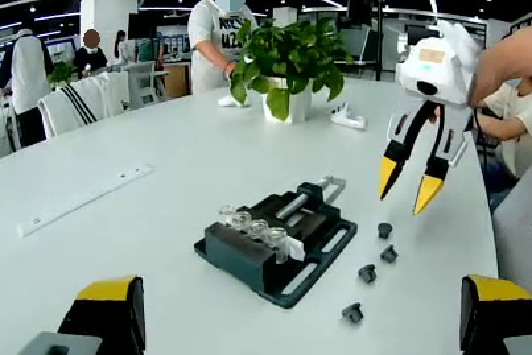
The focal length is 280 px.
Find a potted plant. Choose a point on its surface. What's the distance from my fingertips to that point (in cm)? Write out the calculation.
Where the fingertips would meet: at (304, 292), depth ~ 11.6 cm
Potted plant: at (287, 60), depth ~ 69.3 cm
Forward = object depth - fingertip depth = 69.3 - 11.6 = 57.7 cm
Right of the fingertips ~ -2.8 cm
Down from the fingertips ~ -32.5 cm
Total distance = sqrt(forward**2 + right**2 + down**2) = sqrt(57.7**2 + (-2.8)**2 + (-32.5)**2) = 66.3 cm
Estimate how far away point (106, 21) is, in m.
3.882
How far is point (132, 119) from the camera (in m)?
0.861
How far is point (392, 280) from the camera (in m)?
0.258
